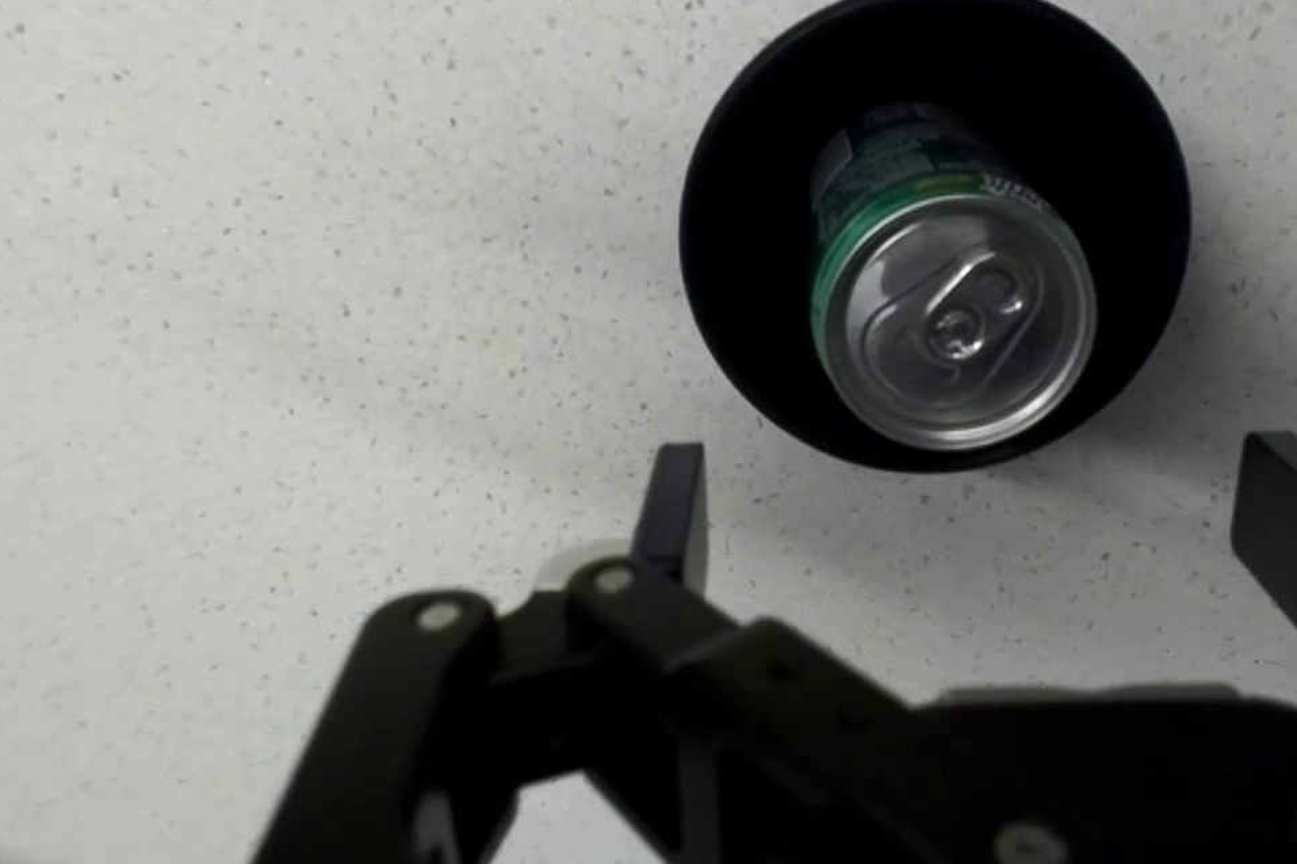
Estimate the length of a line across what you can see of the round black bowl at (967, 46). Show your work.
Actual span ≈ 12.3 cm
Opposite edges: (680, 226), (1189, 226)
Apparent span = 1189 - 680 = 509 px
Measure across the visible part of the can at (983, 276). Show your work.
Actual span ≈ 5.4 cm
Opposite edges: (811, 278), (1090, 275)
Apparent span = √((1090 - 811)² + (278 - 275)²) = 279 px
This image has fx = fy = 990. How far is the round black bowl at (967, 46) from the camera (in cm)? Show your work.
Depth = focal length × actual span / apparent span = 990 × 12.3 / 509 = 23.9 cm
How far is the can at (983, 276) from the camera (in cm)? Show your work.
Depth = focal length × actual span / apparent span = 990 × 5.4 / 279 = 19.2 cm
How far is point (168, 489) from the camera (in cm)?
36.4
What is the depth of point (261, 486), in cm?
36.0
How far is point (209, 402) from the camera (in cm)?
34.8
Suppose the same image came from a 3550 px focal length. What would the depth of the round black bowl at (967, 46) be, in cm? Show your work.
Depth = focal length × actual span / apparent span = 3550 × 12.3 / 509 = 85.8 cm
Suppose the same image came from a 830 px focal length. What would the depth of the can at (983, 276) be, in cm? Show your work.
Depth = focal length × actual span / apparent span = 830 × 5.4 / 279 = 16.1 cm
